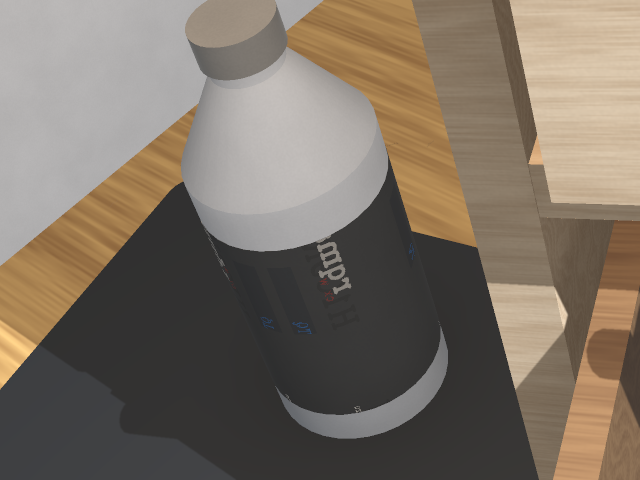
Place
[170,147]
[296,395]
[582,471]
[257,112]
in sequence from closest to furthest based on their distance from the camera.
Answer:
[582,471] → [257,112] → [296,395] → [170,147]

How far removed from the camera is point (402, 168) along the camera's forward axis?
0.636m

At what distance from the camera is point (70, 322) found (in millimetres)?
618

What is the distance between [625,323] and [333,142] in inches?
7.52

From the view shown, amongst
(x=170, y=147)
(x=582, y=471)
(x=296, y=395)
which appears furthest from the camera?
(x=170, y=147)

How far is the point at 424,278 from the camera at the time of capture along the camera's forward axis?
517 mm

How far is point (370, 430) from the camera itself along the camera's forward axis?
0.527 metres

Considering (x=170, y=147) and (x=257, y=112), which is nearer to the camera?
(x=257, y=112)

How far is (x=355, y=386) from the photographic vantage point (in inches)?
20.03

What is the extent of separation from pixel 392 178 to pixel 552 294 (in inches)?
7.79

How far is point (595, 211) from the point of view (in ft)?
0.872

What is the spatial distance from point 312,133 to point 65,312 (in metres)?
0.223

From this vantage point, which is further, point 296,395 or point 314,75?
point 296,395

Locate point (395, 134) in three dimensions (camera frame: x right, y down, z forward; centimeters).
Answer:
(3.5, -4.9, 65.4)

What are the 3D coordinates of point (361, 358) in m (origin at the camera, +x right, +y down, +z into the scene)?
(0.015, 0.042, 0.500)

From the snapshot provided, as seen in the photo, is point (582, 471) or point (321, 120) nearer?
point (582, 471)

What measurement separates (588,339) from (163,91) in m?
0.562

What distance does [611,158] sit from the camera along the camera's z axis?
23.8cm

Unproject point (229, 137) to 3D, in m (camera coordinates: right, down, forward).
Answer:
(-0.029, -0.033, 0.446)

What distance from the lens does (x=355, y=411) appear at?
51.8 cm

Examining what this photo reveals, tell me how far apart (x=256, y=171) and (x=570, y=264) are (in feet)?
0.552

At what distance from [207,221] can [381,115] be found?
0.216 metres

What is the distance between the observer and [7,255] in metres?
0.770
